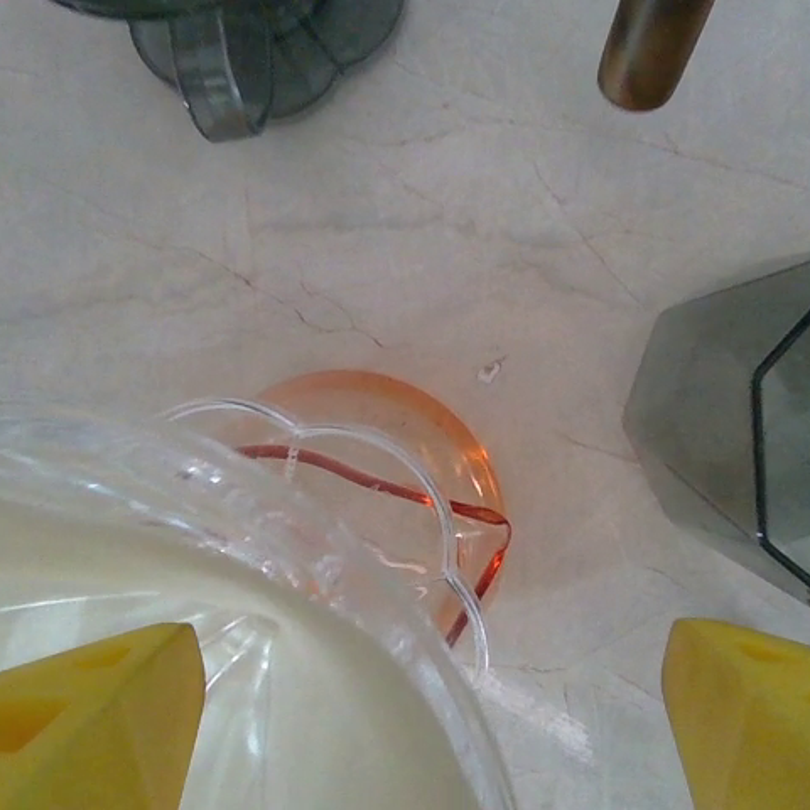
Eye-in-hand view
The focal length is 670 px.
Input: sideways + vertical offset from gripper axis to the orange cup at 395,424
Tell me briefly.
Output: Shift 1.0 centimeters left and 3.3 centimeters down.
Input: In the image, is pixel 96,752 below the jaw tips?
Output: Yes.
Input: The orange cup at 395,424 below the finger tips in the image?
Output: No.
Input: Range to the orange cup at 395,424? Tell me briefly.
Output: The depth of the orange cup at 395,424 is 22.6 centimeters.
